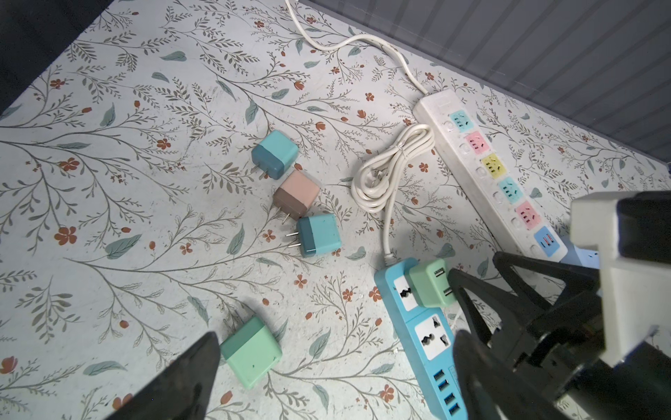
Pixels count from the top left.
**Question:** Suppose the photo is turned upside down. Does the white power strip at <490, 170> end up nearer the bottom than the blue power strip at <428, 349>?
**Answer:** yes

**Question:** After a quarter turn to the left, which edge would the white power strip at <490, 170> be closer to, the top or bottom?
**Answer:** top

**Question:** Relative to the white power strip at <490, 170>, is the camera's pointing error a leftward one?
**Answer:** yes

